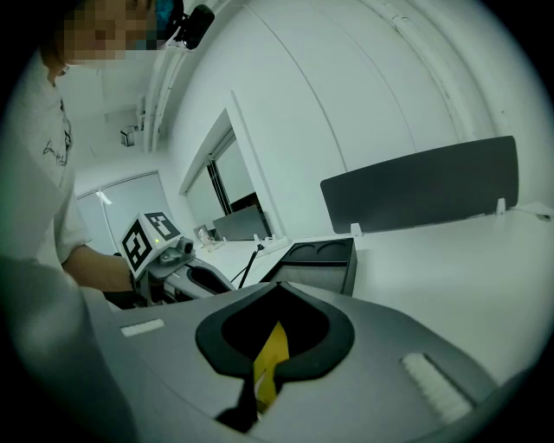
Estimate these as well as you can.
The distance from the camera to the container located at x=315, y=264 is 31.6 cm.
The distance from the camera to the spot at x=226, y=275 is 56.6 cm.
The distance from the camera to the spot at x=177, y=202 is 213.9 cm.
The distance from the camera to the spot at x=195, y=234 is 228.3 cm.
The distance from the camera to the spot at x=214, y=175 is 143.7 cm.
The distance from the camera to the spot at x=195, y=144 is 119.0 cm.
